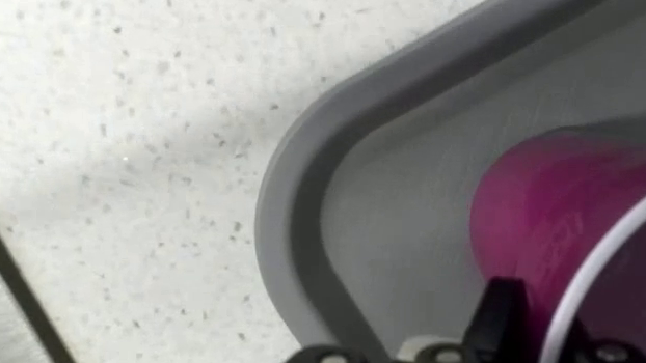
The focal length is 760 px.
### Estimate how far from the lens the surface at (367, 132) is.
A) 144 millimetres
B) 241 millimetres
B

### What's the depth to the surface at (328, 260)?
A) 39 millimetres
B) 136 millimetres
C) 252 millimetres
D) 73 millimetres
C

### What's the depth of the surface at (404, 180) in this frame?
A) 246 millimetres
B) 520 millimetres
C) 117 millimetres
A

### What's the z-distance of the surface at (283, 232) from the camera?
A) 247 millimetres
B) 504 millimetres
A

